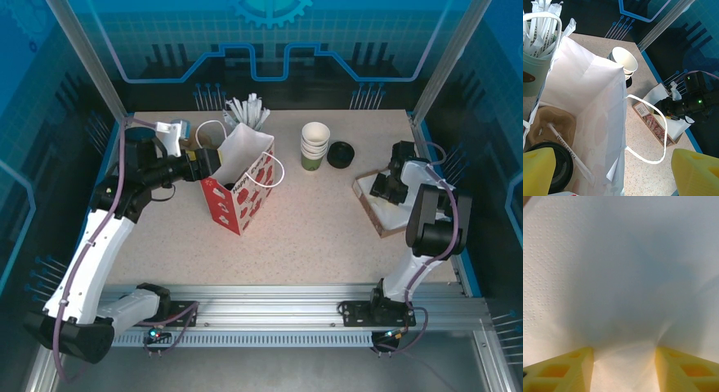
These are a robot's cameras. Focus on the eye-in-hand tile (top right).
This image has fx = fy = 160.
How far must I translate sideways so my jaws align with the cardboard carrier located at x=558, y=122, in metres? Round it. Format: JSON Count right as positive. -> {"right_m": -0.15}
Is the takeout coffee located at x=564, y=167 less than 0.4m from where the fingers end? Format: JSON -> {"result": true}
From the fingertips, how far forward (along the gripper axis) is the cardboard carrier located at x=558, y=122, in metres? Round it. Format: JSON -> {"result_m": 0.28}
